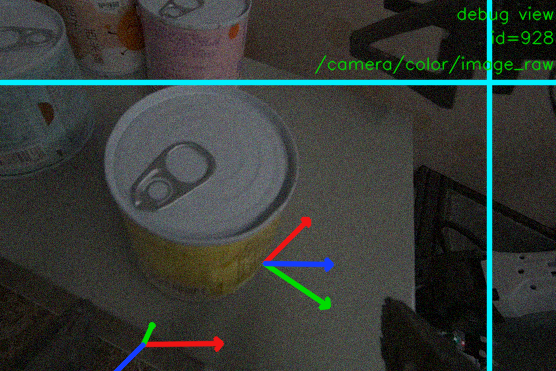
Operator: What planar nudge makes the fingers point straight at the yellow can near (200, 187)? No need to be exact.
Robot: 1 centimeter left, 3 centimeters up
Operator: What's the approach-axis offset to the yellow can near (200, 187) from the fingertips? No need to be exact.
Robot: approx. 3 centimeters
